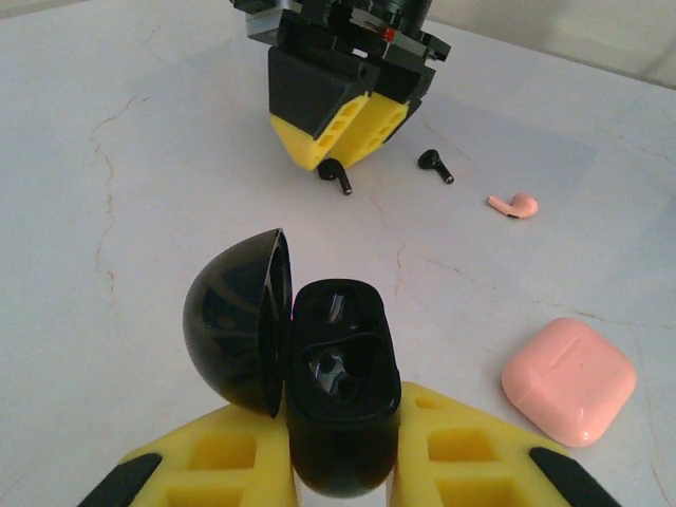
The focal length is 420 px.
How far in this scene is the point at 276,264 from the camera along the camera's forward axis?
8.4cm

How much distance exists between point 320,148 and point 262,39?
10.7 centimetres

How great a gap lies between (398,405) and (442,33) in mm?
578

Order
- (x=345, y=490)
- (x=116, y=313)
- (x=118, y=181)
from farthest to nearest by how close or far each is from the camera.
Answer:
(x=118, y=181) > (x=116, y=313) > (x=345, y=490)

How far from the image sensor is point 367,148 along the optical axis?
0.286 metres

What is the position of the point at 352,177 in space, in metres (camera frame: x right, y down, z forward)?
(0.010, -0.053, 0.295)

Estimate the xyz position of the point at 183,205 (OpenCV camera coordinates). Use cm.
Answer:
(-9.6, -2.9, 25.5)

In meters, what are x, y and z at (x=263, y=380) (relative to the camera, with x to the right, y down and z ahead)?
(-0.012, 0.020, 0.064)

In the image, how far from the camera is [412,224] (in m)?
0.267

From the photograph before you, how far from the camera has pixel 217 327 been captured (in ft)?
0.212

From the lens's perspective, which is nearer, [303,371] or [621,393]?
[303,371]

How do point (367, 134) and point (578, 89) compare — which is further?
point (578, 89)

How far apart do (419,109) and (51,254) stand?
308mm

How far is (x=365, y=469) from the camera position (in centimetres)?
6.7

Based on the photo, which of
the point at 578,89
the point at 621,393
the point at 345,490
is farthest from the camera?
the point at 578,89

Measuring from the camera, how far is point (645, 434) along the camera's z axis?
0.605 ft

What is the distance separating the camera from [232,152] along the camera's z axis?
0.301 meters

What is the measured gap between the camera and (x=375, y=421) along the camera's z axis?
0.209ft

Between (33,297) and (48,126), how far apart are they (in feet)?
0.535

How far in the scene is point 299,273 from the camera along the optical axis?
0.228 meters

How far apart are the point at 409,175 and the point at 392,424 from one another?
257 mm

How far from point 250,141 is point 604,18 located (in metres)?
0.509

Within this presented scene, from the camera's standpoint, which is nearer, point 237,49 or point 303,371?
point 303,371
